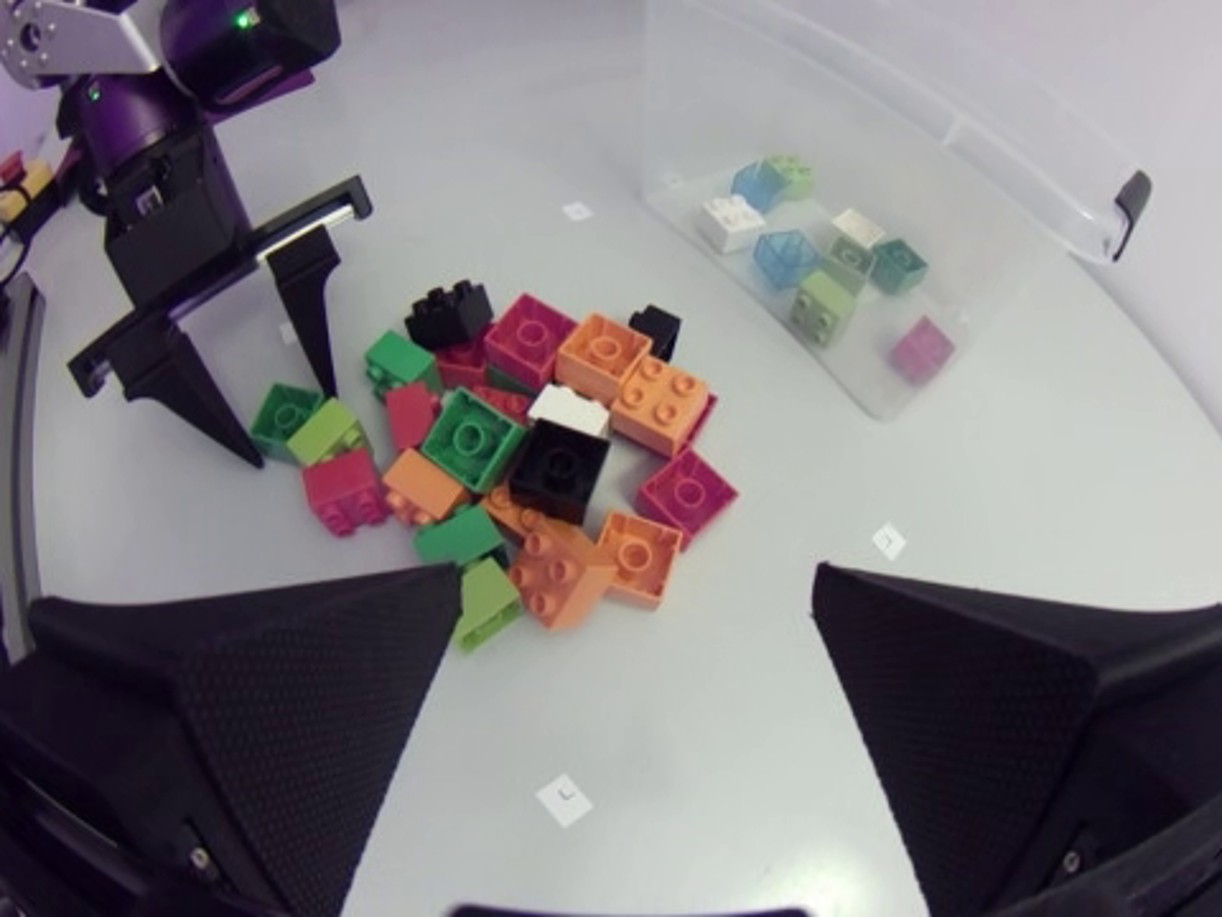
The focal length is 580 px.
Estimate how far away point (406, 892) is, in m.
0.16
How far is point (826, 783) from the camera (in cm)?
20.6
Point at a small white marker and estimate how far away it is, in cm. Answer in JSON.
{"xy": [561, 798], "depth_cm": 19.2}
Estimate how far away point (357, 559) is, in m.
0.23
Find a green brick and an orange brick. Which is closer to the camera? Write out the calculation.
Green brick: at (472, 444), depth ≈ 23.3 cm
Orange brick: at (602, 352), depth ≈ 26.0 cm
Comparison: 23.3 < 26.0
Closer to the camera: green brick
